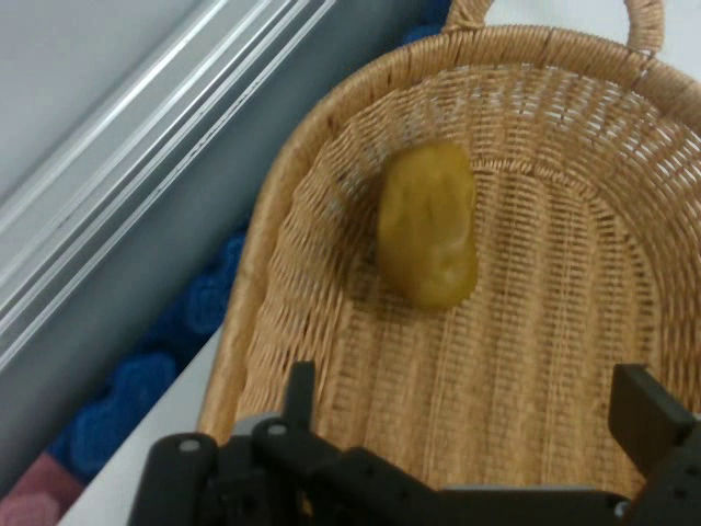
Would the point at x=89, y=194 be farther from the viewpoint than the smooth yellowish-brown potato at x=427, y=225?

Yes.

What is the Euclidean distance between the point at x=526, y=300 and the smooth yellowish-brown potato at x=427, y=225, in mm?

Approximately 82 millimeters.

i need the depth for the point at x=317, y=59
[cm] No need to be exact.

Approximately 66 centimeters.

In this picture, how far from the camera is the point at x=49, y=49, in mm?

Approximately 464 millimeters.

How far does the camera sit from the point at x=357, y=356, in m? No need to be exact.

Approximately 0.37 meters.

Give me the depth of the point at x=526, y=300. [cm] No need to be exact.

Approximately 37 centimeters.

